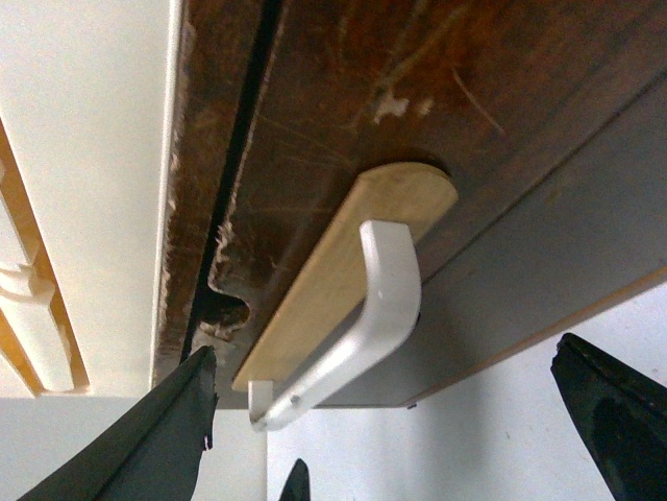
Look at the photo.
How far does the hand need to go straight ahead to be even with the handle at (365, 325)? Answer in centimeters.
Roughly 1.0 cm ahead of the tips.
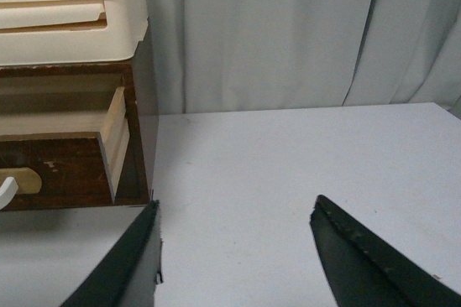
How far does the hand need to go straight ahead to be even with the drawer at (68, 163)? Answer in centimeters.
Roughly 14.8 cm ahead of the tips.
